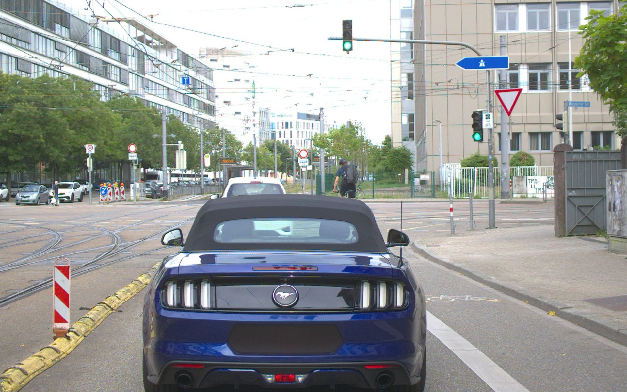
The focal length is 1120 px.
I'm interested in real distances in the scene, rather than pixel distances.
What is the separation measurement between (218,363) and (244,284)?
0.48m

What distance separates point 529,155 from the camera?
7366 cm

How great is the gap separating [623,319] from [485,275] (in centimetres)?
575

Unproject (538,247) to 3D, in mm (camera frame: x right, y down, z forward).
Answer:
(4411, 1079, 21797)

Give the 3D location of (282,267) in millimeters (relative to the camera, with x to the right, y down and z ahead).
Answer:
(-177, 459, 6884)

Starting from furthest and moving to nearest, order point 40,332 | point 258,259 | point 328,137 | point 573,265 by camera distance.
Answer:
point 328,137 > point 573,265 > point 40,332 > point 258,259

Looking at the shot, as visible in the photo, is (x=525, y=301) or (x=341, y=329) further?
(x=525, y=301)

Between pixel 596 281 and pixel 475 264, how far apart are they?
156 inches

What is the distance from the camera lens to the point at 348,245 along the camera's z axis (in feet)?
26.9

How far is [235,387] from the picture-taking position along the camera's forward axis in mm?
6545

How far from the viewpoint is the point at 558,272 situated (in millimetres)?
16985

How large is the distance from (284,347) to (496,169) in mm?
68229

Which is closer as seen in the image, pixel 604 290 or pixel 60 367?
pixel 60 367

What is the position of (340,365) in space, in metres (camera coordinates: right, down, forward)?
(0.17, 1.00, 6.50)

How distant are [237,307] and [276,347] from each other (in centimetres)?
33

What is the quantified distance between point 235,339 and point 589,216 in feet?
59.0

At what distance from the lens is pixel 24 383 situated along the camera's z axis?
805 cm

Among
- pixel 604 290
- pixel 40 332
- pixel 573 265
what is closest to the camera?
pixel 40 332

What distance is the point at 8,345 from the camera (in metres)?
10.1

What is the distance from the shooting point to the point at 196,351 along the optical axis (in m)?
6.61

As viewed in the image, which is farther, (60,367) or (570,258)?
(570,258)

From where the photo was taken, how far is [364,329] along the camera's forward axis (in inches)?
257

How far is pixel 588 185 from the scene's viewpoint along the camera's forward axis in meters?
23.3
